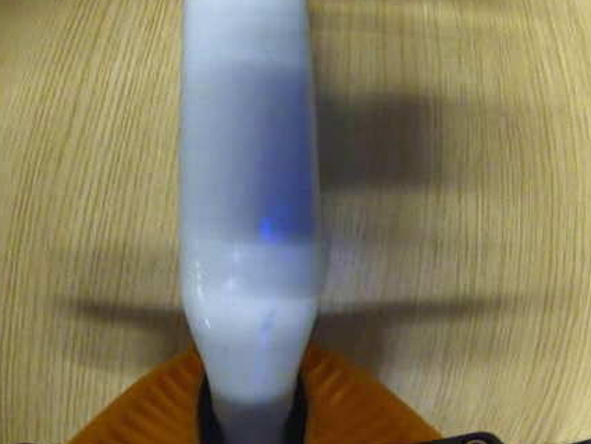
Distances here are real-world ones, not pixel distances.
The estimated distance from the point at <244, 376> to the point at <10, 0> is 22 cm.
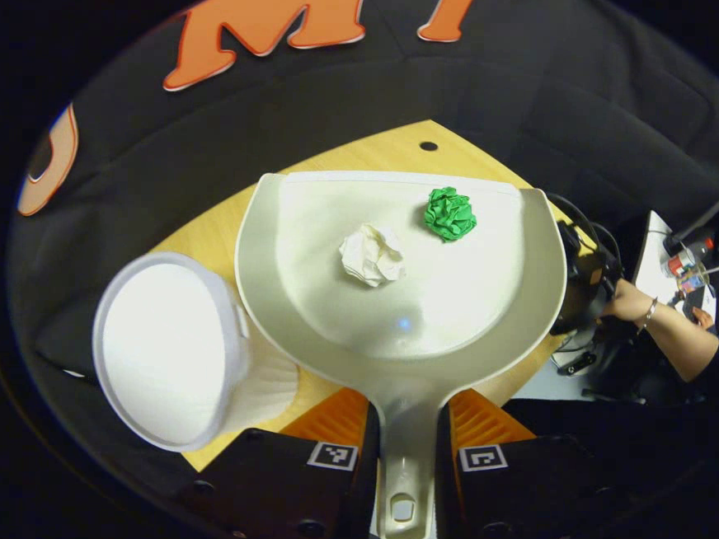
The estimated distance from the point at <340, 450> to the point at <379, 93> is 57 cm.
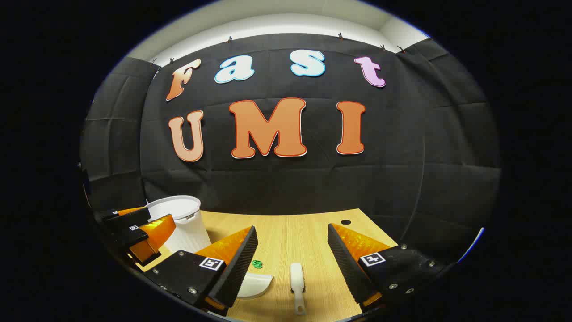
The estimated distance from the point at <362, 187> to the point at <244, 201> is 64 cm.
